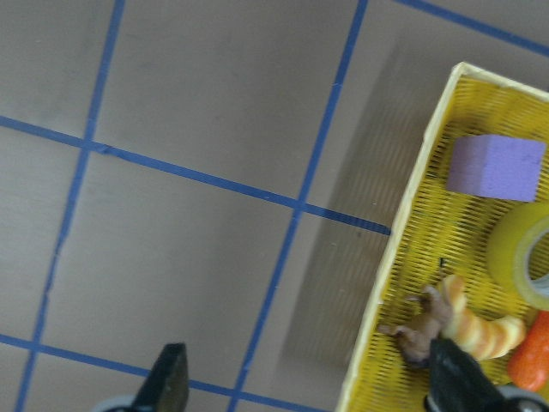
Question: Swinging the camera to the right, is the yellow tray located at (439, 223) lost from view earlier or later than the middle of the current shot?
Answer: later

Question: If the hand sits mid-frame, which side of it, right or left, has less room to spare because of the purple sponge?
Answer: right

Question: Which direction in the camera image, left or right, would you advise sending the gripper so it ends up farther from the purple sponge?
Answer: left

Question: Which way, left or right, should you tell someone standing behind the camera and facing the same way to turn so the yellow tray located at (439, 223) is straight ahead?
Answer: right

